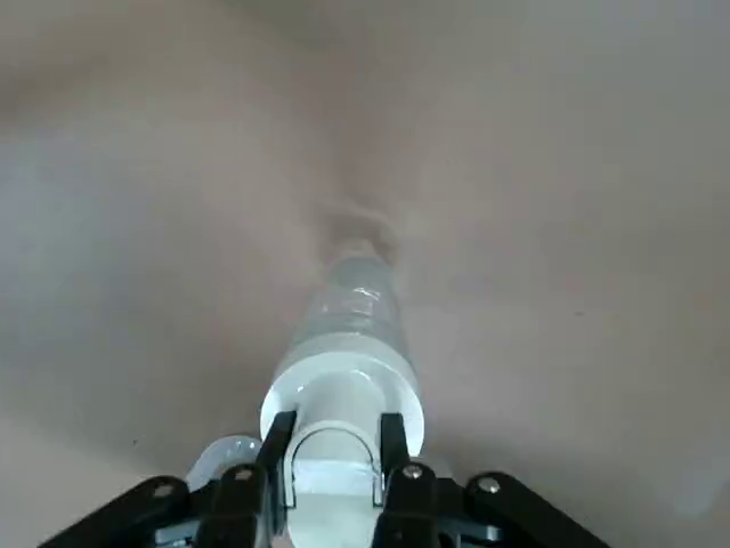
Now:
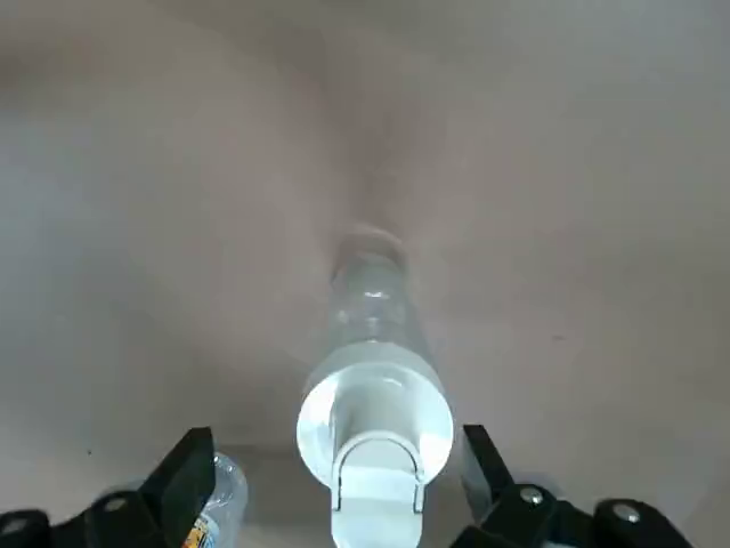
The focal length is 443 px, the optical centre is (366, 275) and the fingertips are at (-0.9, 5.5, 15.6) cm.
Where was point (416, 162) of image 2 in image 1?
[408, 147]
